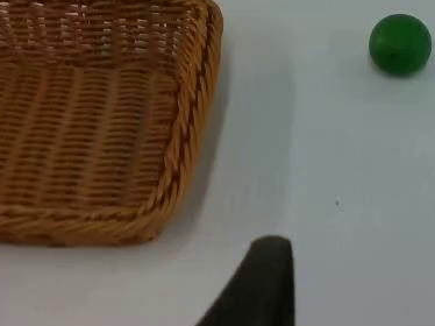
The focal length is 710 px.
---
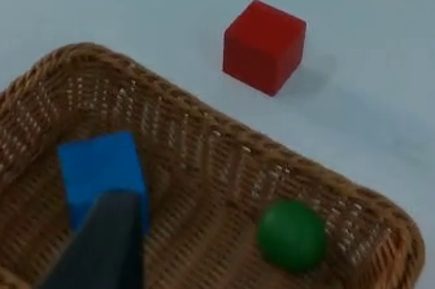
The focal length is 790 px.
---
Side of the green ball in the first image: right.
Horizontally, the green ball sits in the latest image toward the right.
